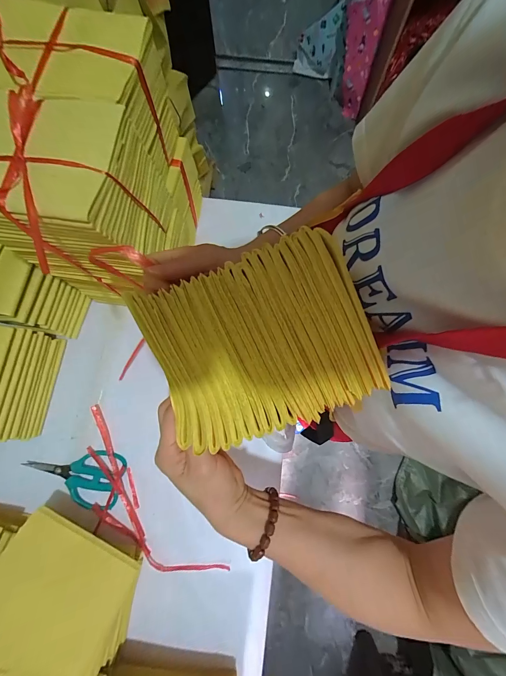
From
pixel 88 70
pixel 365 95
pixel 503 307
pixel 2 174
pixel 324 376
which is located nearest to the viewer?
pixel 503 307

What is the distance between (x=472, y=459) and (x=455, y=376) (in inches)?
1.83

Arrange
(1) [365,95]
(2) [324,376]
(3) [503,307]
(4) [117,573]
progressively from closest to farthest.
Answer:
(3) [503,307]
(2) [324,376]
(4) [117,573]
(1) [365,95]

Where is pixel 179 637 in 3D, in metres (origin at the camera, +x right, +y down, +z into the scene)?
(-0.106, 0.435, 0.397)

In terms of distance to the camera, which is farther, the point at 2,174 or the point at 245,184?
the point at 245,184

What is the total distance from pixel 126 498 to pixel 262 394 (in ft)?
1.231

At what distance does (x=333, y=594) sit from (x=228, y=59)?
2.685m

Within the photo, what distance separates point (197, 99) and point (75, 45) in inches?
83.34

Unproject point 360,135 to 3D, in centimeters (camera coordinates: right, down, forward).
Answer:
(10.9, -20.6, 27.8)

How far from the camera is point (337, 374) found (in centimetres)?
17.9

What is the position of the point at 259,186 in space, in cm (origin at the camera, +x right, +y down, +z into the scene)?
(3.9, -90.5, 163.5)

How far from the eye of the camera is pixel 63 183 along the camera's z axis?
0.759ft

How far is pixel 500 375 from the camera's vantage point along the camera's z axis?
0.147m

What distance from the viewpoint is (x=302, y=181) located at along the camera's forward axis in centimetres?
160.6

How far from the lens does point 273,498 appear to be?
25.4 cm

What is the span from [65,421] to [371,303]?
488 mm

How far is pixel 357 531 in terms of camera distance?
25.8 centimetres

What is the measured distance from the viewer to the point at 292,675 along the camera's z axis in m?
1.019

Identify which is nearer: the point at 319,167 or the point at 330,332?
the point at 330,332

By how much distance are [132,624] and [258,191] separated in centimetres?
180.0

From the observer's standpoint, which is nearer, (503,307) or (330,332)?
(503,307)

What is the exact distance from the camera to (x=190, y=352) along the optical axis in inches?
7.14

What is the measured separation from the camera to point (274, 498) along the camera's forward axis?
25.4cm
